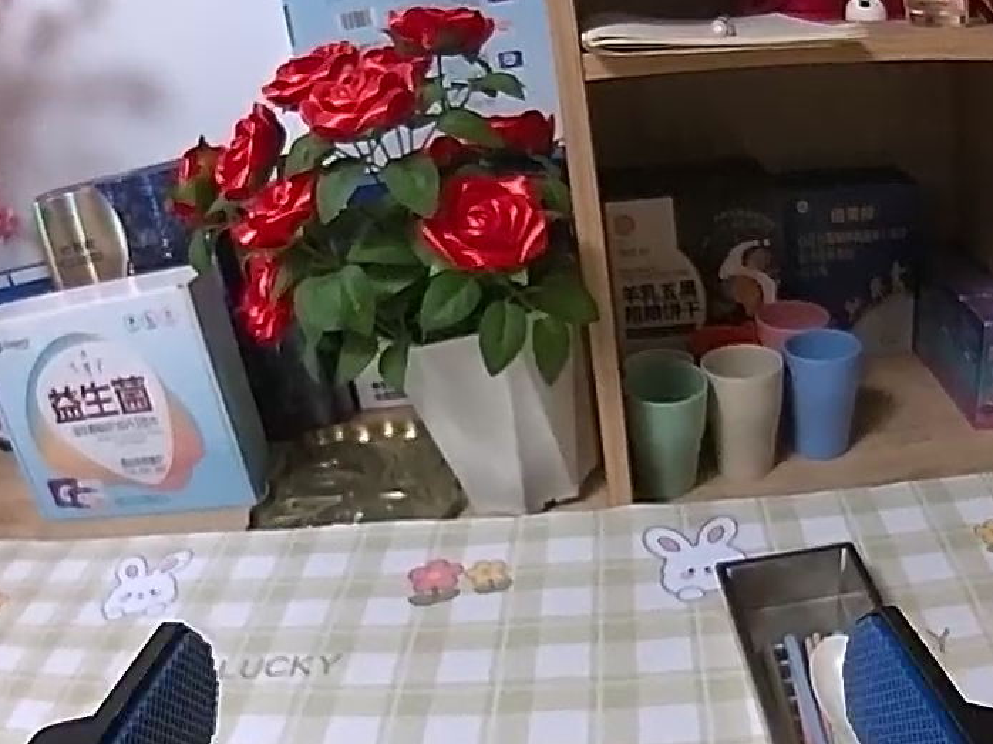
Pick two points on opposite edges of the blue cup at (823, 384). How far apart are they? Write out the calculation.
Physical span ~ 11.8 cm
Edge pixels: (823, 329), (823, 458)
Span in pixels = 458 - 329 = 129 px
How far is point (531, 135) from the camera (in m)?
0.681
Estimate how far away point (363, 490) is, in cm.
84.6
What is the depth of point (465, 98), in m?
0.712
